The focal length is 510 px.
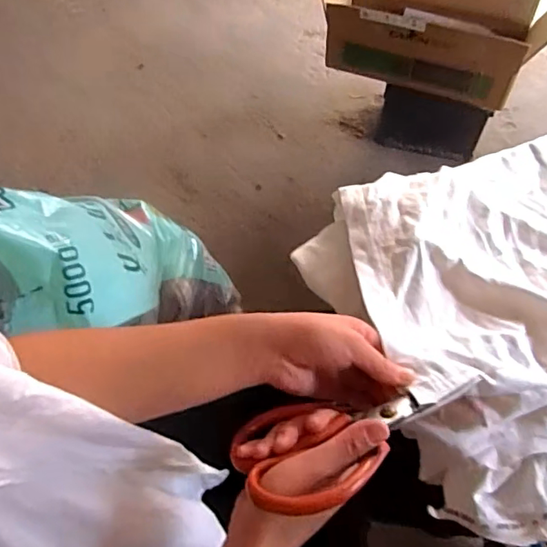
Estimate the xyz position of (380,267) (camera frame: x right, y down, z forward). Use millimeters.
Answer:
(108, -8, 526)

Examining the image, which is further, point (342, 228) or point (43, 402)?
point (342, 228)

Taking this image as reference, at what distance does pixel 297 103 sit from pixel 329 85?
0.351 ft

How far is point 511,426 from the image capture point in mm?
453

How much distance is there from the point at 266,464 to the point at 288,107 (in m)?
1.058

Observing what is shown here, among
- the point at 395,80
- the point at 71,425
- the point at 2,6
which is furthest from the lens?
the point at 2,6

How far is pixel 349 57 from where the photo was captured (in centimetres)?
102.1

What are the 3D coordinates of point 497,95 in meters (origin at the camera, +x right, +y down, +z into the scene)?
(0.430, -0.341, 0.958)

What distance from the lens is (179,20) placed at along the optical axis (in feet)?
4.927

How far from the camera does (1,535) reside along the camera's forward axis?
0.332 metres

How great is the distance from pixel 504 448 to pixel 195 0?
62.19 inches

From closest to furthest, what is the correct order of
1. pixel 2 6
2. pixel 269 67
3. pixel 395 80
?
pixel 395 80, pixel 269 67, pixel 2 6

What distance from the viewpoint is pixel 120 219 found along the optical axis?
0.718 m

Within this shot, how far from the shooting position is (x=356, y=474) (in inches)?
13.99

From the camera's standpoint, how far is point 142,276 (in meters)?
0.657

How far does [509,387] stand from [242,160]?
2.931 feet

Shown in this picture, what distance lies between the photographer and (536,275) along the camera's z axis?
1.654ft

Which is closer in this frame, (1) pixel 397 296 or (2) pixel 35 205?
(1) pixel 397 296

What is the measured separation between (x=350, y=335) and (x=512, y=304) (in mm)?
164

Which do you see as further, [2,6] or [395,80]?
[2,6]

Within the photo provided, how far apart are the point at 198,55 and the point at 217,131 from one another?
327 millimetres

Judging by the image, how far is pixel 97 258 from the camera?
1.852ft

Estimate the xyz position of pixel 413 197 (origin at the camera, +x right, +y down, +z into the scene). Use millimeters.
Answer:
(155, -85, 565)
